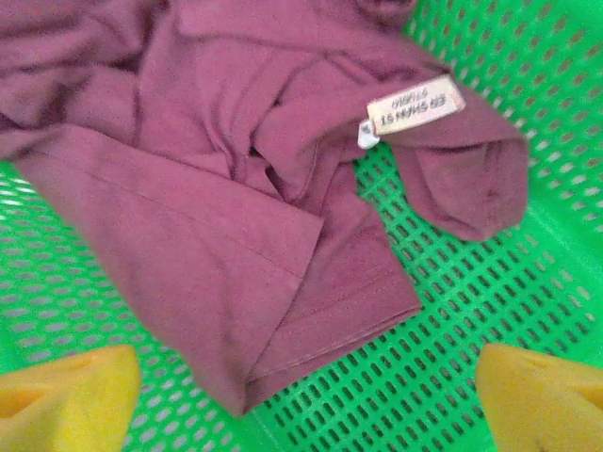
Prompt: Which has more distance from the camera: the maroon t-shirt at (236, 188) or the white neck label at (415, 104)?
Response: the maroon t-shirt

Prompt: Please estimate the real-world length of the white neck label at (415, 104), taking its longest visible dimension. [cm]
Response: 4.0cm

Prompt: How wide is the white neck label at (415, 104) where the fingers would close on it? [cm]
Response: 1.6cm

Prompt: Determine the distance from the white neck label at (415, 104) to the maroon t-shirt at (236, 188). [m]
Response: 0.096m

